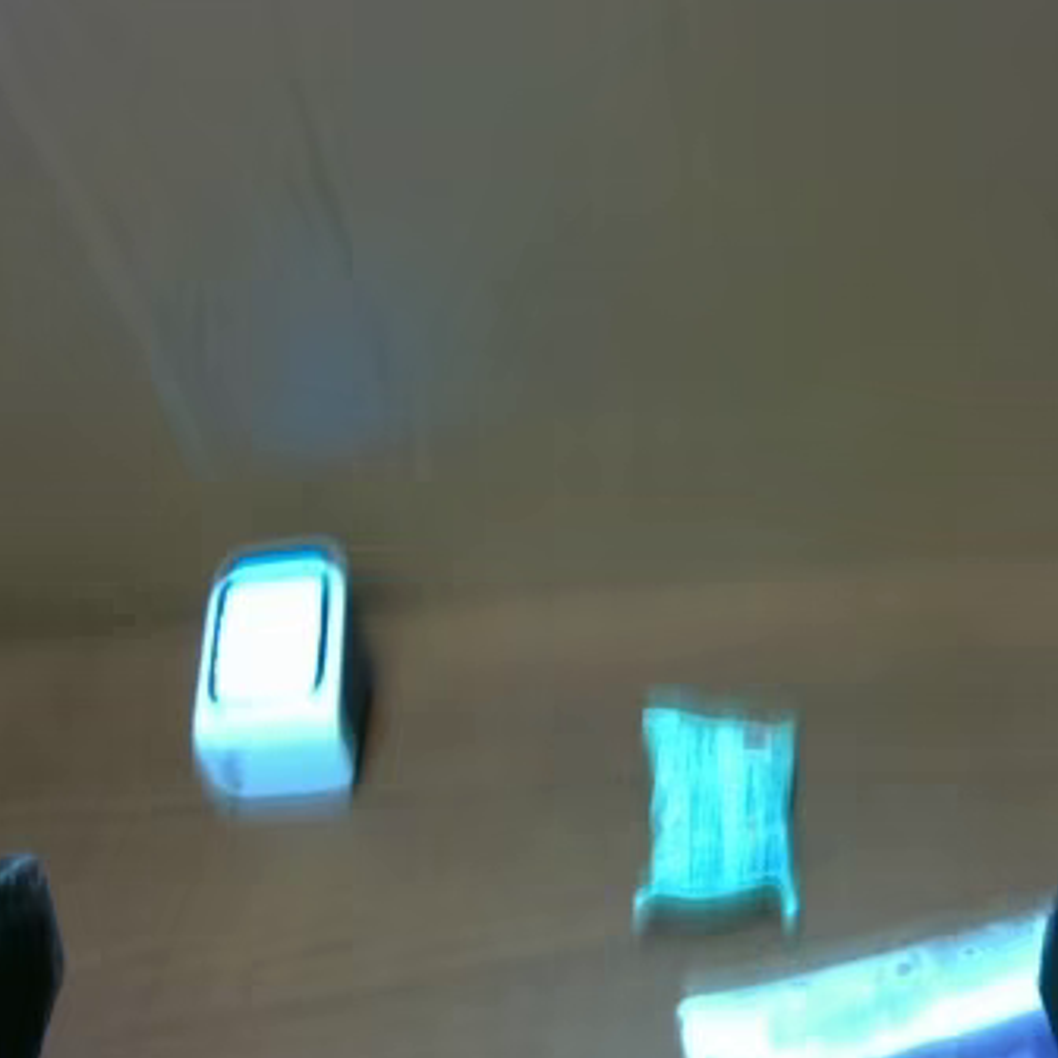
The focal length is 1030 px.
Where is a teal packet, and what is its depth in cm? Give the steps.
Location: (719, 873)
Edges: (653, 813), (788, 813)
Apparent size = 788 - 653 = 135 px
Actual size ≈ 6.9 cm
Distance from the camera = focal length * actual size / apparent size = 1030 * 6.9 / 135 = 52.6 cm
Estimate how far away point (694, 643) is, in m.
0.654
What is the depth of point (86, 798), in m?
0.653
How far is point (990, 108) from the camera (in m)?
0.485
